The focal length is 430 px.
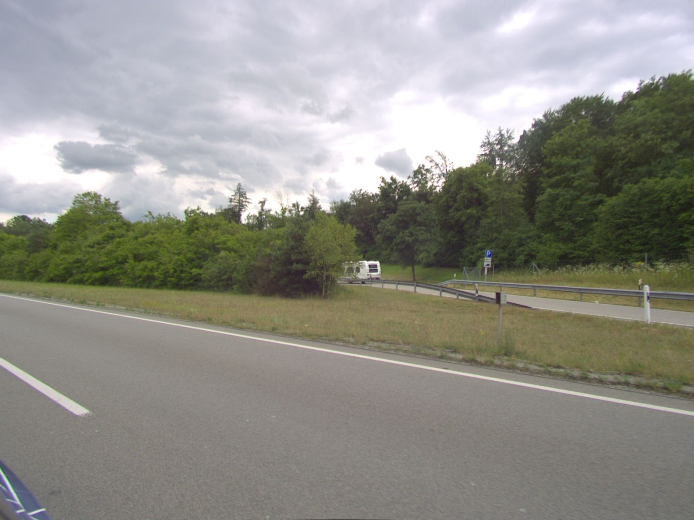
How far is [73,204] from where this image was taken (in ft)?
204

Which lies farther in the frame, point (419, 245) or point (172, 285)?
point (419, 245)

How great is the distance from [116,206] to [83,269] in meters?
22.6

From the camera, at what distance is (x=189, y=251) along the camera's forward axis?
33956mm

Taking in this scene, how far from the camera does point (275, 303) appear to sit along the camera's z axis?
23486mm

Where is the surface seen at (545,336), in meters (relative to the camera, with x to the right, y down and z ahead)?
(4.84, 1.83, 10.57)

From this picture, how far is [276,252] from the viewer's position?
972 inches

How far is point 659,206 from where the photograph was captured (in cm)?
3044

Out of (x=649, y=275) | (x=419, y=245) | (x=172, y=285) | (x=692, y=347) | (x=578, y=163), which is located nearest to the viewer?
(x=692, y=347)

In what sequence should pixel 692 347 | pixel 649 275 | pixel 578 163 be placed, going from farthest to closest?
pixel 578 163 → pixel 649 275 → pixel 692 347

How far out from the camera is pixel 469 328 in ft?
40.3

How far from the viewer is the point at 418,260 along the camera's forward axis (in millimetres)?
67681

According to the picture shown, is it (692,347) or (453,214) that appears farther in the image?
(453,214)

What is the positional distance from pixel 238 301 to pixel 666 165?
119ft

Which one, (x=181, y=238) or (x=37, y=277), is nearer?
(x=181, y=238)

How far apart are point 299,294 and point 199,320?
48.0ft

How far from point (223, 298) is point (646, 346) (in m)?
22.3

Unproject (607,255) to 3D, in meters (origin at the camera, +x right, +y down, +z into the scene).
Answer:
(20.51, -0.34, 34.12)

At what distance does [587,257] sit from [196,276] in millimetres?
34965

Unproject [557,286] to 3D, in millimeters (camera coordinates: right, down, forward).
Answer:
(15189, 1876, 31380)

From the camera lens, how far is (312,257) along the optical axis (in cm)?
2478

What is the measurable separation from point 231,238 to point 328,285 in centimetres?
1145

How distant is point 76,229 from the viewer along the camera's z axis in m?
61.8
